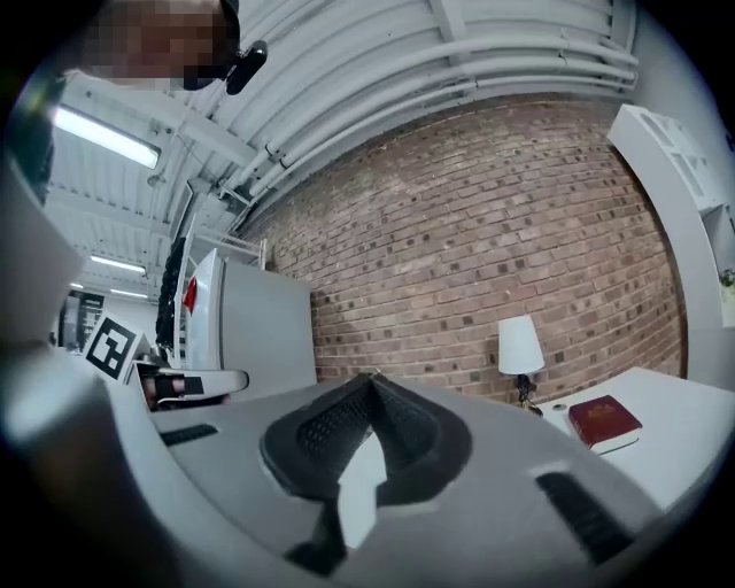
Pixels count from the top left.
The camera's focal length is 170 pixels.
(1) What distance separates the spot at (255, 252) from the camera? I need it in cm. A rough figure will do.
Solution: 129
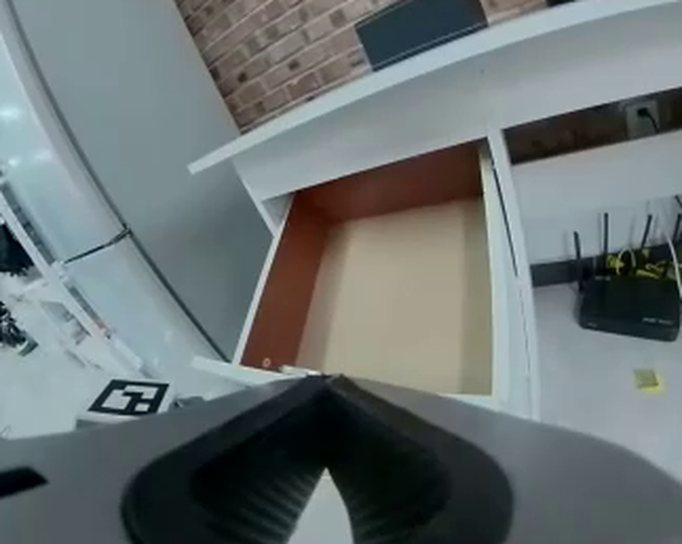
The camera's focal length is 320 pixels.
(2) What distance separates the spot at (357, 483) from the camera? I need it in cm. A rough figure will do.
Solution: 10
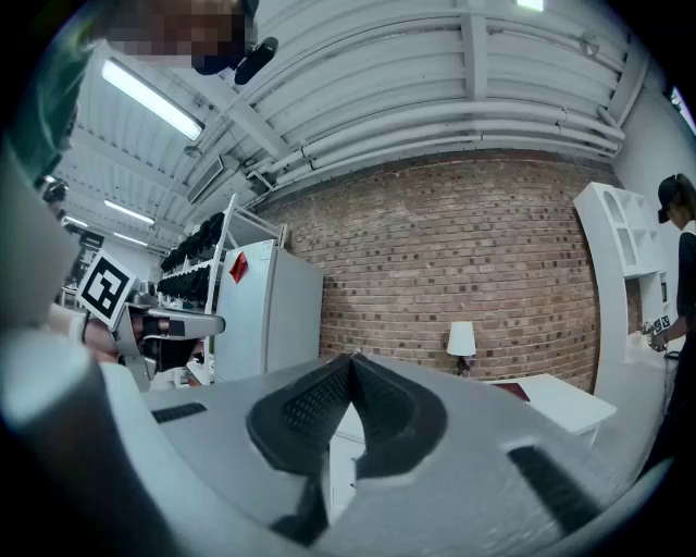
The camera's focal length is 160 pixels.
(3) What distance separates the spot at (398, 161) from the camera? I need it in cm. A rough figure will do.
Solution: 131
